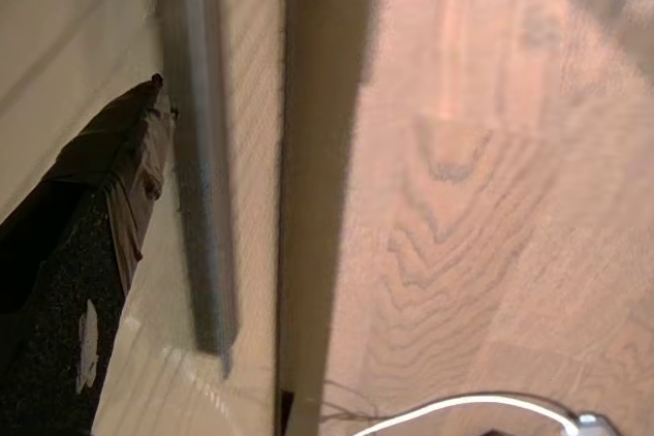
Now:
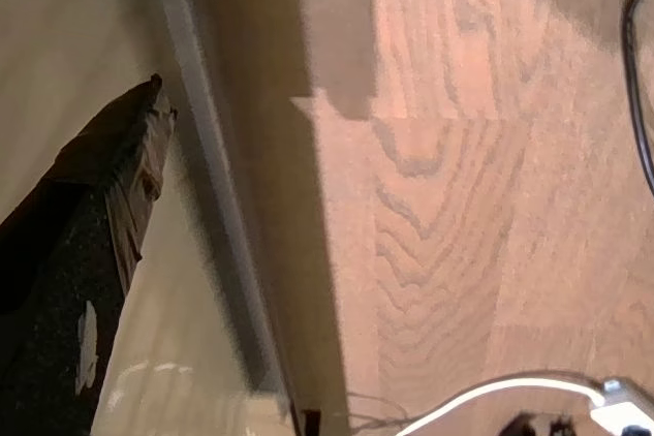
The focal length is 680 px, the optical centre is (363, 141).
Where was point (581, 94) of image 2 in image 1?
[626, 129]
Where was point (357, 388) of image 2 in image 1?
[336, 378]
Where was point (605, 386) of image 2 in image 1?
[581, 419]
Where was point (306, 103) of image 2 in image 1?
[357, 89]
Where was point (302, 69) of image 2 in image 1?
[357, 54]
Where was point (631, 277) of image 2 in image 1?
[632, 317]
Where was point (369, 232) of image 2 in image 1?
[385, 226]
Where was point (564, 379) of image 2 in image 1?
[542, 405]
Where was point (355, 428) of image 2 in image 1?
[325, 416]
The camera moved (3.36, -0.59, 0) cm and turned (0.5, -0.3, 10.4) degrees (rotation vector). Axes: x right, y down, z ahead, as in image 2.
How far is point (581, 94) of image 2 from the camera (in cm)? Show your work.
Same point in image 1: (626, 129)
Lens distortion: small
With the camera's turn undone = (626, 129) rotated by (-0.5, 0.3, -10.4) degrees = (624, 87)
Parallax in x = 624 - 581 = 43 px
Pixels from centre = 624 - 363 = 261 px
Depth = (focal length × move right - pixels from centre × move ahead) / parallax = (680 × 3.36 - 261 × 0) / 43 = (2284.8 - 0) / 43 = 2284.8 / 43 = 53.1 cm
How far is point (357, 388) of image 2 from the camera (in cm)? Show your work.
Same point in image 1: (336, 378)
Lens distortion: small
With the camera's turn undone = (336, 378) rotated by (-0.5, 0.3, -10.4) degrees = (383, 385)
Parallax in x = 383 - 357 = 26 px
Pixels from centre = 383 - 363 = 20 px
Depth = (focal length × move right - pixels from centre × move ahead) / parallax = (680 × 3.36 - 20 × 0) / 26 = (2284.8 - 0) / 26 = 2284.8 / 26 = 87.9 cm
